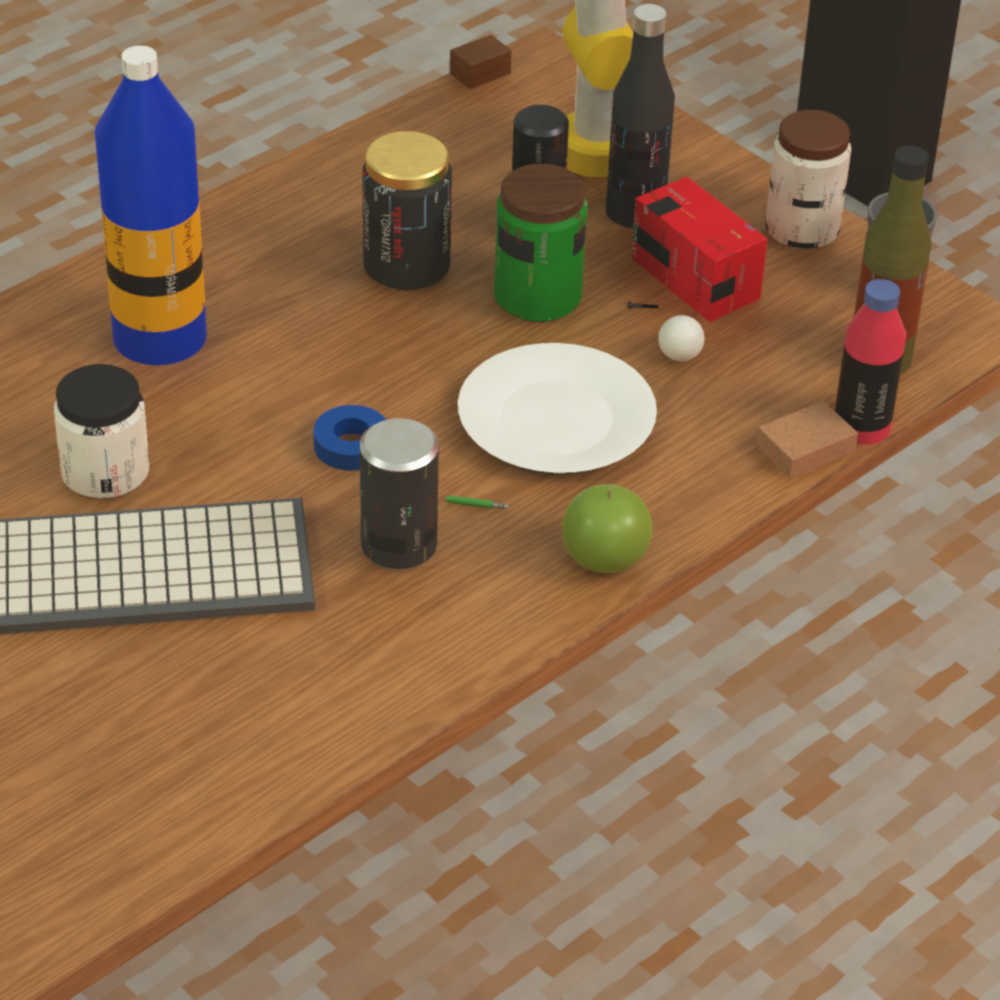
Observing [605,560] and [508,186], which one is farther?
[508,186]

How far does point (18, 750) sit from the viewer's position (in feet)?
7.144

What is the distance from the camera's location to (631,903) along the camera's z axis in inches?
122.46

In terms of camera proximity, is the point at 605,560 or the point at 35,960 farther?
the point at 605,560

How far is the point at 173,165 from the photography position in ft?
7.851

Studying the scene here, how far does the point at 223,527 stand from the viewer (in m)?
2.350

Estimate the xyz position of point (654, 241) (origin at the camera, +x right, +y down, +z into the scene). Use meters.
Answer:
(0.149, -0.249, 2.625)

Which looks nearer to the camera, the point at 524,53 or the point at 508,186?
the point at 508,186

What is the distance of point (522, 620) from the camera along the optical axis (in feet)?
7.548

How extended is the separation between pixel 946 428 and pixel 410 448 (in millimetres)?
1616

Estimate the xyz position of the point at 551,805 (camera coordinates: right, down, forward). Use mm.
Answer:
(61, 360, 3216)

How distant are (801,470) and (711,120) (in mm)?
1910

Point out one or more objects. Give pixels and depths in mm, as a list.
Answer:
- ball [681, 338]: 2529 mm
- plug [474, 502]: 2399 mm

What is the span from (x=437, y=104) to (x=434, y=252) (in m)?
0.314

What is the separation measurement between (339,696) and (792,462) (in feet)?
1.571

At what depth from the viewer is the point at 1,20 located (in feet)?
14.501

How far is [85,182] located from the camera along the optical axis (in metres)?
4.101

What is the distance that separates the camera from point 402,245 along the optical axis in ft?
8.474
